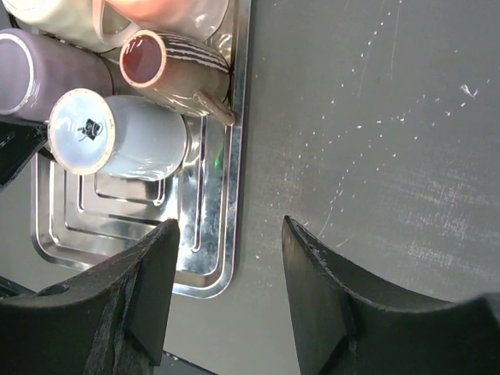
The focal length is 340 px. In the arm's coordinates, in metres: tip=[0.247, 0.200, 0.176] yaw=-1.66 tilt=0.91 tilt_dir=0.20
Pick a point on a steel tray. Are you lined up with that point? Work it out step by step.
Steel tray: at (89, 217)
Where the gripper would land if lowered vertically: (294, 199)
Offset right in the image ≈ -0.233 m
Offset up in the image ≈ -0.029 m
Image right, in the arm's axes = (cos(yaw), sin(yaw)) = (cos(-1.66), sin(-1.66)) = (-0.089, -0.996)
Image up, in the arm's axes = (-sin(yaw), cos(yaw)) = (0.996, -0.089)
Move = offset right * image right + offset up * image up = -0.233 * (-0.089, -0.996) + (-0.029) * (0.996, -0.089) = (-0.008, 0.235) m
Target = tip + move = (0.247, 0.200) + (-0.008, 0.235) = (0.239, 0.435) m
Distance to move = sqrt((-0.008)^2 + 0.235^2) = 0.235 m
Lined up (within 0.02 m)? 0.235 >= 0.02, so no
